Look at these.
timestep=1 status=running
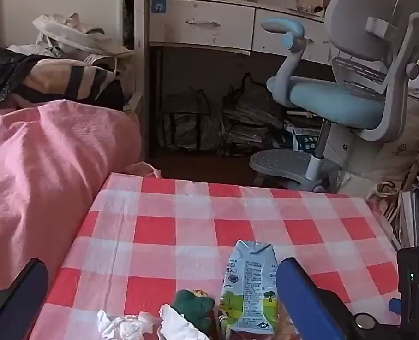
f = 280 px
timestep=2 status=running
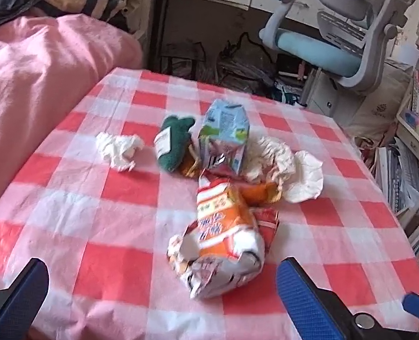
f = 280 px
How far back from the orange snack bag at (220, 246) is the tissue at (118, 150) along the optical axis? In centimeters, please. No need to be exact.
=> roughly 7 centimetres
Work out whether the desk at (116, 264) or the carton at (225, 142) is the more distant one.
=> the carton
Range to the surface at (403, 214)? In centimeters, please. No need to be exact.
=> roughly 84 centimetres
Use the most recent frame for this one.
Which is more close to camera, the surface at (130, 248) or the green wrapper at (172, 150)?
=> the surface at (130, 248)
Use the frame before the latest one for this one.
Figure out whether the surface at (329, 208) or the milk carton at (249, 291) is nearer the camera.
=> the milk carton at (249, 291)
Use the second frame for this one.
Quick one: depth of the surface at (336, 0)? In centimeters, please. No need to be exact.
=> roughly 67 centimetres
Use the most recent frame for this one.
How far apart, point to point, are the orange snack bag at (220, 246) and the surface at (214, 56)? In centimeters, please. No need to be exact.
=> roughly 159 centimetres
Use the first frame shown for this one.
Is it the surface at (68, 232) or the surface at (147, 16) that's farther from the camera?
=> the surface at (147, 16)
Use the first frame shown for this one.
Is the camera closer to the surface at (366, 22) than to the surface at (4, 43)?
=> yes
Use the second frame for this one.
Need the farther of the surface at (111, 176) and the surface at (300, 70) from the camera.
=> the surface at (300, 70)
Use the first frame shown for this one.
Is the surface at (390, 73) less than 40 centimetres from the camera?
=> no
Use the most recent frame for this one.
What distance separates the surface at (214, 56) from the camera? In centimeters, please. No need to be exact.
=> roughly 163 centimetres
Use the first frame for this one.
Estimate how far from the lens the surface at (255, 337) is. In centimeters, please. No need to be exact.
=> roughly 22 centimetres
